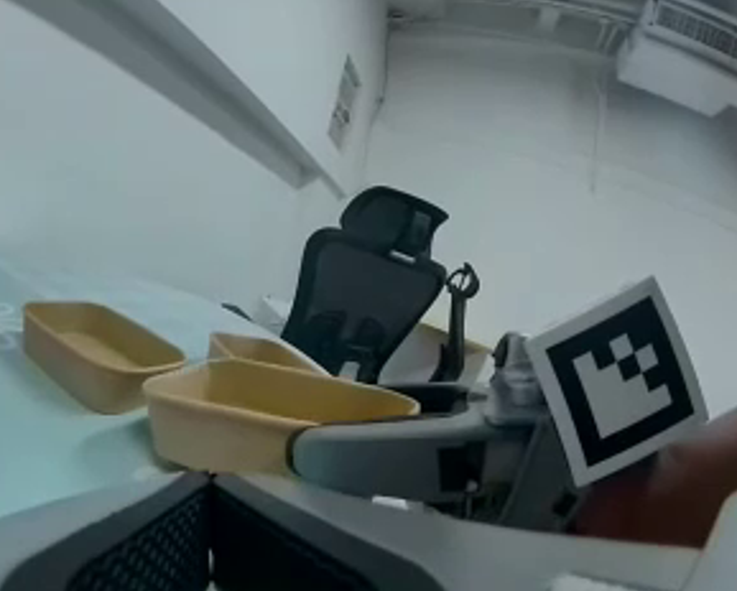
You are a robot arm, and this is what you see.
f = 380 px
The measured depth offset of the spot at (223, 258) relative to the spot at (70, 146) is 3 ft.
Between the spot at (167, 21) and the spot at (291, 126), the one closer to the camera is the spot at (167, 21).
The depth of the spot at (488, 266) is 10 ft.
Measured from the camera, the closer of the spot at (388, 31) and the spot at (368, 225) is the spot at (368, 225).
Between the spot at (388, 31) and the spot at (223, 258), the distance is 9 ft.
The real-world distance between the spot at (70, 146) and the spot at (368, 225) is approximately 3 ft.
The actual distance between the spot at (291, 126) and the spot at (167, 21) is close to 3 ft.
